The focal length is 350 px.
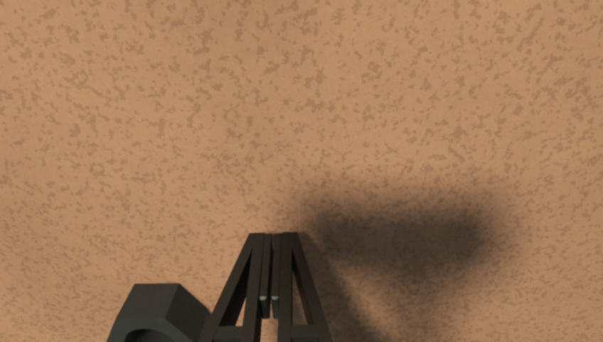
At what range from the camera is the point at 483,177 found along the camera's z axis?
0.09m

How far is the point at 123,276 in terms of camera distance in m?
0.12

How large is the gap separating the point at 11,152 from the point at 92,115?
27 mm

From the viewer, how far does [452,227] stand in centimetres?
10.2

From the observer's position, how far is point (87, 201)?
100 millimetres

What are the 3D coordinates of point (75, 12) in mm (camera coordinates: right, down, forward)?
(-48, -33, 74)

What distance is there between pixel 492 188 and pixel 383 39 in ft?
0.17

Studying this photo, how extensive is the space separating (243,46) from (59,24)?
0.04 metres

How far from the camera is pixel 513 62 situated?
7.8 cm

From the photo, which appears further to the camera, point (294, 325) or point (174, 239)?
point (174, 239)

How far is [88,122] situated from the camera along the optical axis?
87mm

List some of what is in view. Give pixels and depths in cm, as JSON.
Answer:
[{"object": "nut", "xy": [158, 314], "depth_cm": 10.5}]

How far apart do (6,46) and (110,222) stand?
1.98 inches

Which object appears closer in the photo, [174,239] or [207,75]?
[207,75]

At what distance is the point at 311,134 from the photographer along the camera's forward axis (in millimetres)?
88

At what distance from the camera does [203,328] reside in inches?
5.02

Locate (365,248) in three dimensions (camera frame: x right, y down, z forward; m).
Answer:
(0.019, 0.023, 0.107)
